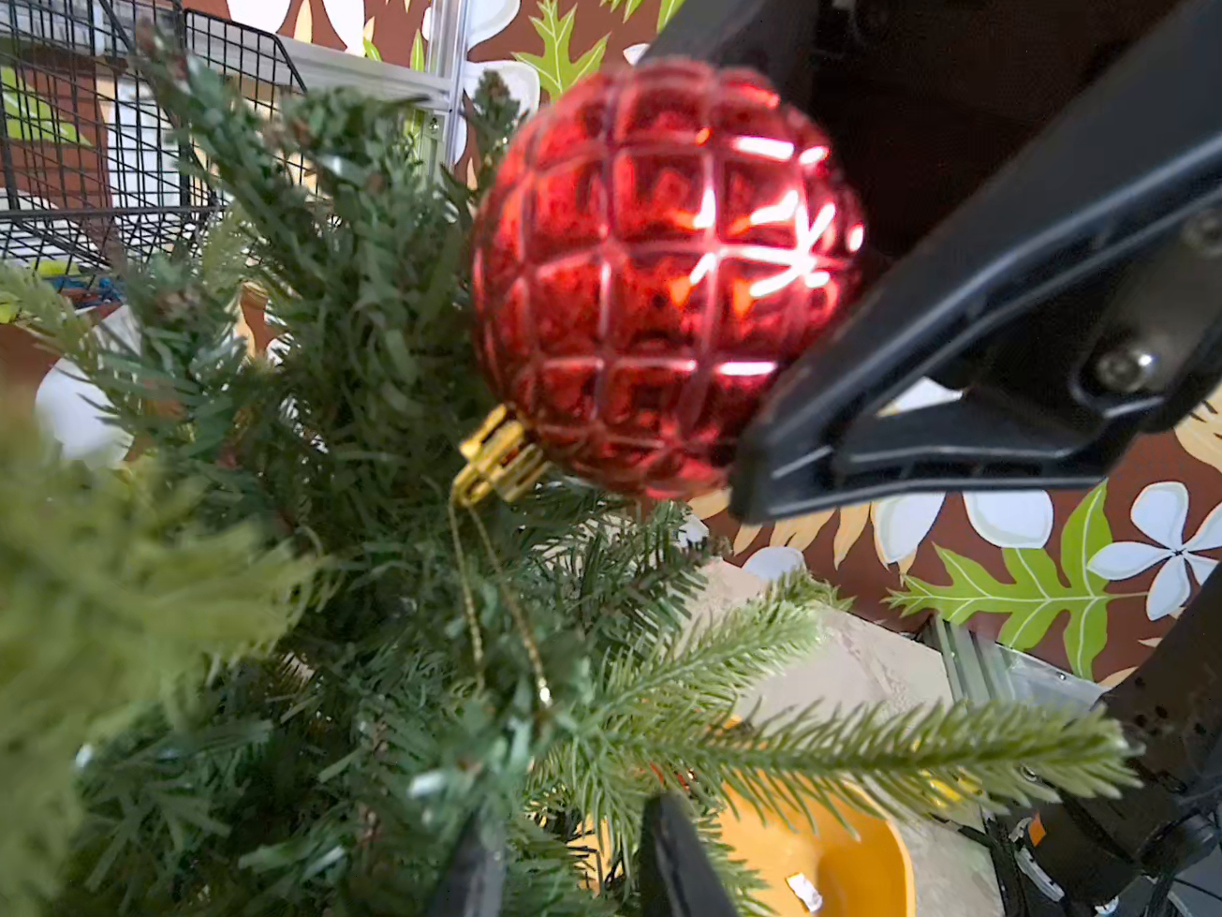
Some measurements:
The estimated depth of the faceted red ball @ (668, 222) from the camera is 7 cm.
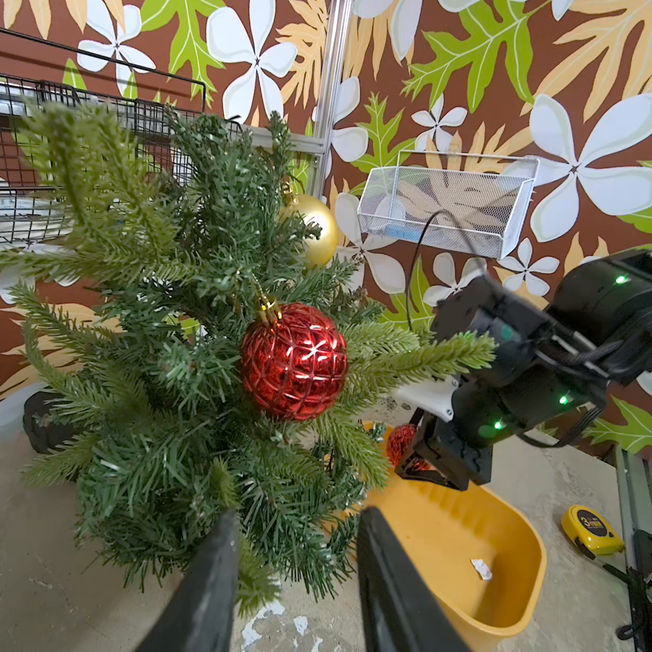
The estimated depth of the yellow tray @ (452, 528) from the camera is 46 cm.
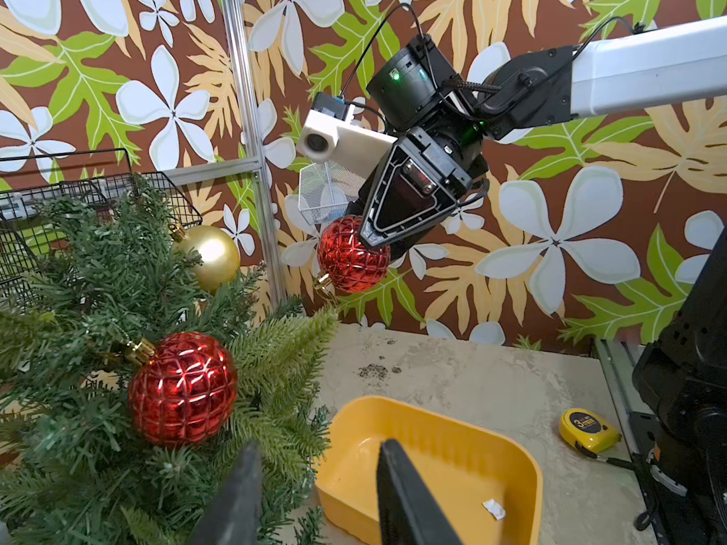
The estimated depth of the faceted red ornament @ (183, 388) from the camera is 17 cm.
